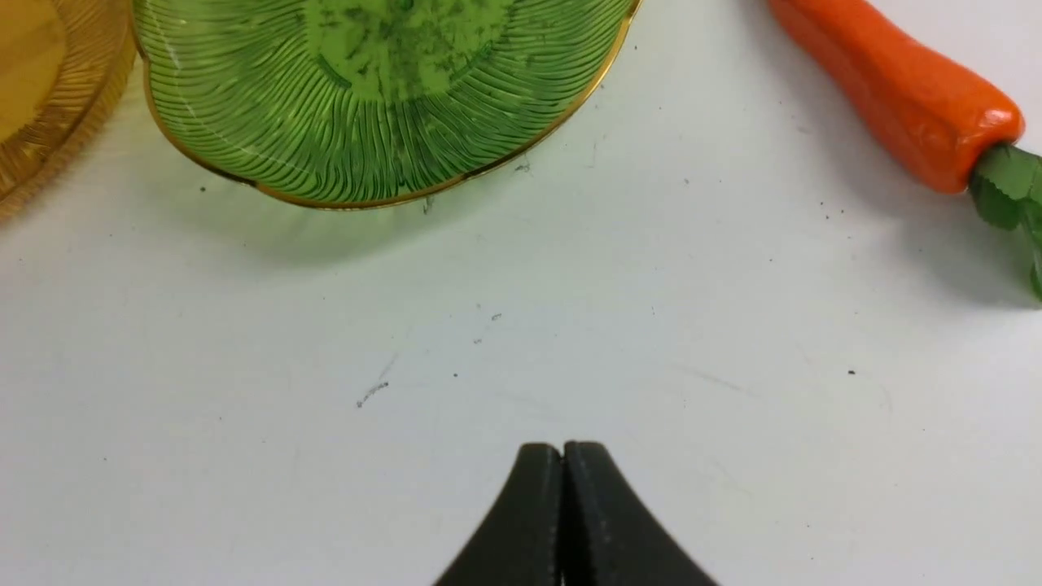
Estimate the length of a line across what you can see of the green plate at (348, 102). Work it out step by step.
Actual size ≈ 19.7 cm
Edges: (150, 104), (580, 104)
Apparent size = 580 − 150 = 430 px
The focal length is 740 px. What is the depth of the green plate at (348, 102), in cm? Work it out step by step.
Distance from the camera = focal length × actual size / apparent size = 740 × 19.7 / 430 = 33.9 cm
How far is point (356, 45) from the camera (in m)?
0.368
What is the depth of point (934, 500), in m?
0.272
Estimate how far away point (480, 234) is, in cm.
33.1
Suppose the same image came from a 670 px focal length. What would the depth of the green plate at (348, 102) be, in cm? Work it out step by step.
Distance from the camera = focal length × actual size / apparent size = 670 × 19.7 / 430 = 30.7 cm
